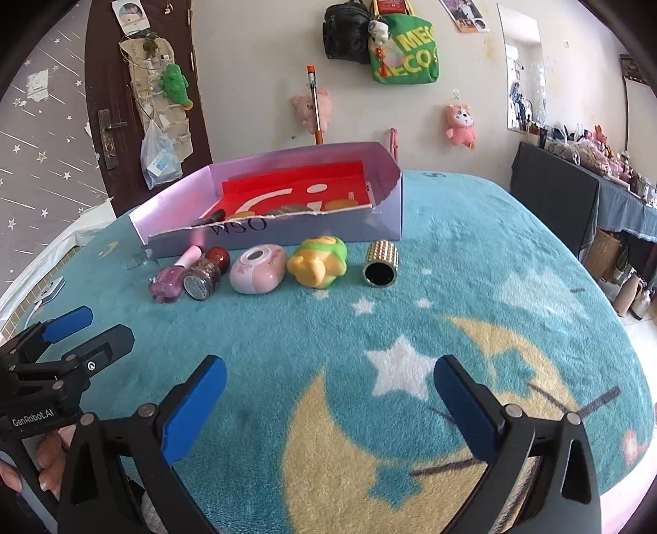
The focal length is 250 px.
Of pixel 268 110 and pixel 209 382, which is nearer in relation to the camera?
pixel 209 382

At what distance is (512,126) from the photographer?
91.8cm

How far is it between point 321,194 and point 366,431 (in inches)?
12.54

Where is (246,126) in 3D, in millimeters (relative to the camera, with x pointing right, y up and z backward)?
(-462, 887, -1150)

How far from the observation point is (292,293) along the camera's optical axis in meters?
0.19

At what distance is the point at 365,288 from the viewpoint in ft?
0.61

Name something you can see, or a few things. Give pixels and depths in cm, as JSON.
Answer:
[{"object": "gold cap", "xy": [380, 264], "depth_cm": 17.8}]

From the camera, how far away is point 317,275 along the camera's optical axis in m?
0.17

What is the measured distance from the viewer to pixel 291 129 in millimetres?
1152

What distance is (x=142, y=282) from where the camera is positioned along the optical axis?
0.23m

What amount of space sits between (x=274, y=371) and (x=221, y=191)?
0.41 metres

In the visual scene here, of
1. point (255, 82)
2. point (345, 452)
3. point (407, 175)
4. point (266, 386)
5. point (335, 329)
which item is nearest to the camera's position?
point (345, 452)

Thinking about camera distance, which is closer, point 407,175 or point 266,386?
point 266,386

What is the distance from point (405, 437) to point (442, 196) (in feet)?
1.07

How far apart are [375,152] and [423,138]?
1001 millimetres

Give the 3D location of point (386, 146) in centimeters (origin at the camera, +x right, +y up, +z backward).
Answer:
(29.7, 72.6, -114.9)

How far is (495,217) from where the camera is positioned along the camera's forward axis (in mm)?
264

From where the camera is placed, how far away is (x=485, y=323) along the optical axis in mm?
143
